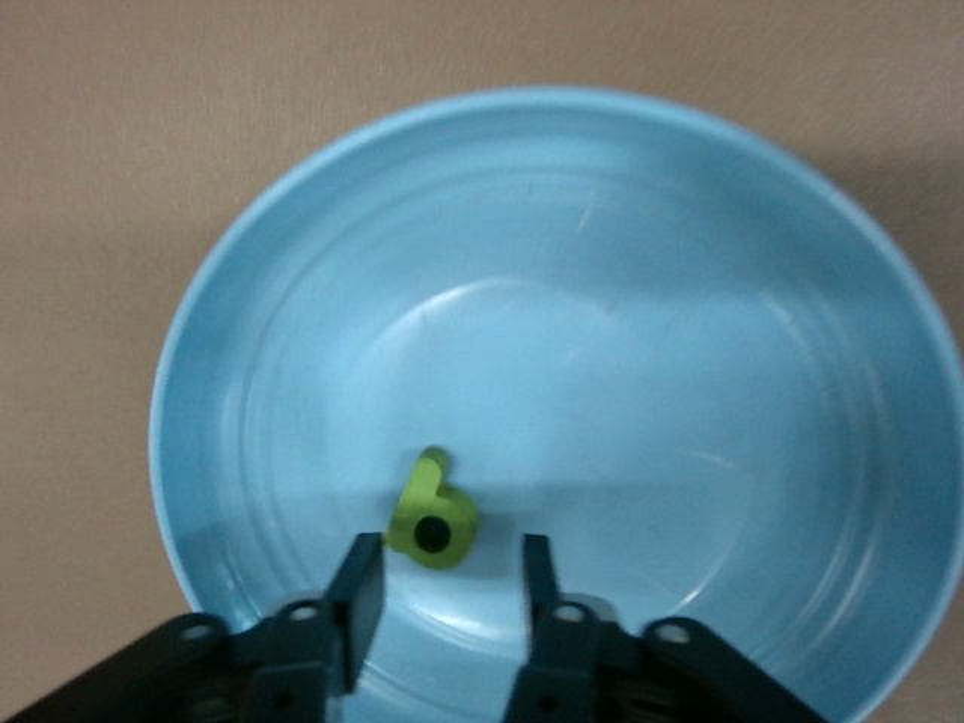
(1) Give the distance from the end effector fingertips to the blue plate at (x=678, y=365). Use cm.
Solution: 8.8cm.
